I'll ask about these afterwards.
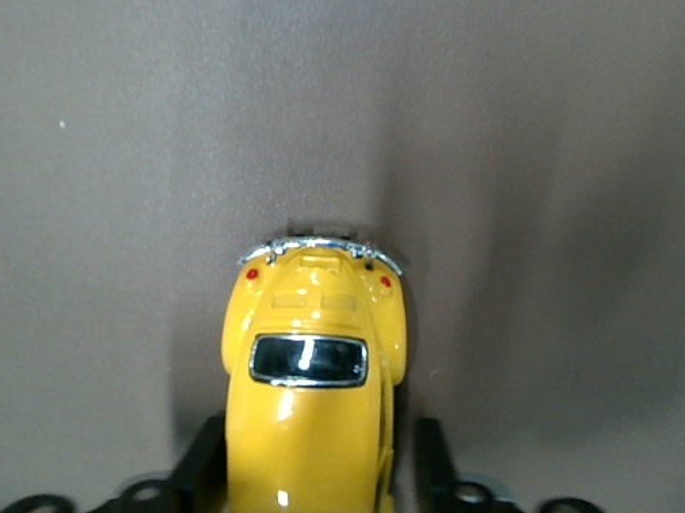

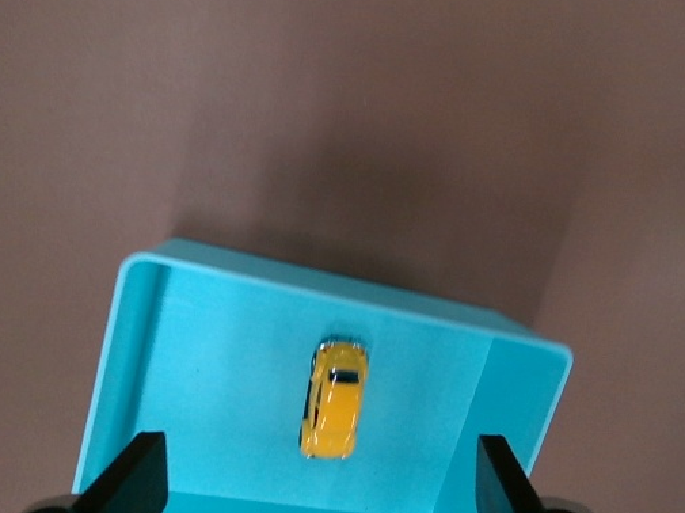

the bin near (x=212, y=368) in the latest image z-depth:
0.444 meters.
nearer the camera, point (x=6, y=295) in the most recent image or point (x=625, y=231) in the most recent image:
Point (x=6, y=295) in the most recent image.
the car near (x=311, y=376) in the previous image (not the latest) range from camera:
0.118 meters.
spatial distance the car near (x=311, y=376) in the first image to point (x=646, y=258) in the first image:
0.095 meters.
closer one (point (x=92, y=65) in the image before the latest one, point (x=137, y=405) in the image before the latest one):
Point (x=92, y=65) in the image before the latest one.
